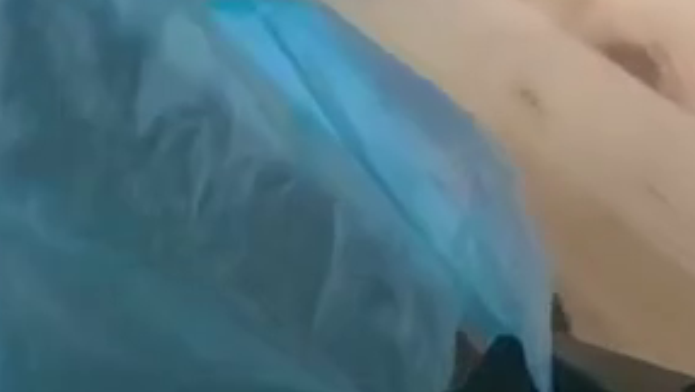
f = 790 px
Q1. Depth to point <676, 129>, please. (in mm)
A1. ~268 millimetres

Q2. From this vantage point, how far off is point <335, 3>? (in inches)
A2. ~14.5 inches

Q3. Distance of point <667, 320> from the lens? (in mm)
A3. ~261 millimetres

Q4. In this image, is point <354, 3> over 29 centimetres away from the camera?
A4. Yes

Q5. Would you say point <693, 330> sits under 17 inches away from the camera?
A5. Yes

